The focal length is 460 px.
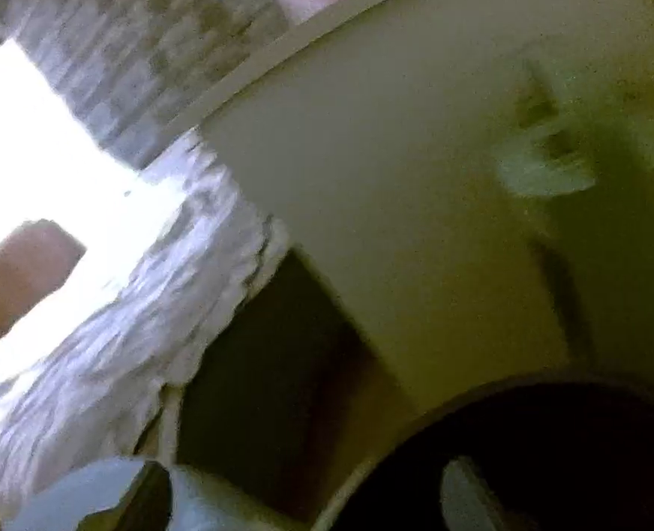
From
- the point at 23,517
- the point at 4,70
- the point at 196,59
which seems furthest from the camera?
the point at 4,70

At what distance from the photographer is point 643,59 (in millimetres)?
367

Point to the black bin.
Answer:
(562, 455)

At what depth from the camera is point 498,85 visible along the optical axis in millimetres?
447

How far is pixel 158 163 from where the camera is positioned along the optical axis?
219.1 cm

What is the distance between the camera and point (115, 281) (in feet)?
6.163

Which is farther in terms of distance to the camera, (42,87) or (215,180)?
(42,87)

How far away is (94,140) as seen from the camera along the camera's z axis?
220.0 cm

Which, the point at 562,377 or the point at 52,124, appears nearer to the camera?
the point at 562,377

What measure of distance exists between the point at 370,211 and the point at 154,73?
1.715 meters

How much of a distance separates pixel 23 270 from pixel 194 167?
5.027 feet

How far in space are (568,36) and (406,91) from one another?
19.0 cm

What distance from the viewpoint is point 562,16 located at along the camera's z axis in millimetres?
378

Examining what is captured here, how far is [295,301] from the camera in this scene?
104.6cm

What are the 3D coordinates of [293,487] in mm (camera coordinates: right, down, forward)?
(-64, 434, 841)

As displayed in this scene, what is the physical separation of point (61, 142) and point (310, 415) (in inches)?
87.35

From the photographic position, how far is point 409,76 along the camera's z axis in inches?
18.67

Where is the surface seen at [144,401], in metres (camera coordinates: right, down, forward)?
(-0.315, 0.226, 0.734)
